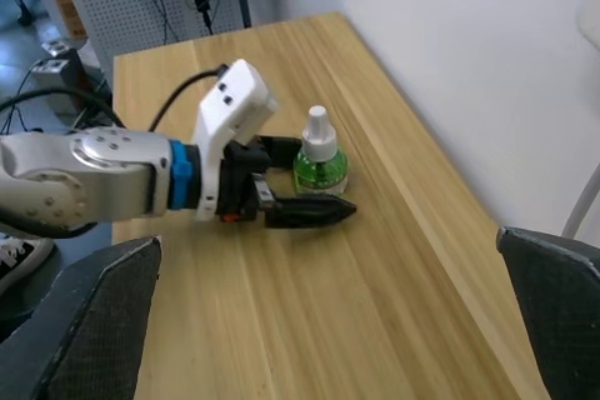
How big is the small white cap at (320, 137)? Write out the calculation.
Physical size ≈ 4.4 cm
Edge pixels: (320, 106), (320, 161)
Size in pixels = 161 - 106 = 55 px
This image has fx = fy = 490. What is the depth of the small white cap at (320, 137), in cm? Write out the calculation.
Distance = focal length * physical size / size in pixels = 490 * 4.4 / 55 = 39.2 cm
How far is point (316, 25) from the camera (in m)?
0.627
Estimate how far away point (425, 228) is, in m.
0.376
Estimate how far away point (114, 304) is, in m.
0.078
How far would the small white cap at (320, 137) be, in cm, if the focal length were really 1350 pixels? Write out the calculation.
Distance = focal length * physical size / size in pixels = 1350 * 4.4 / 55 = 108.0 cm
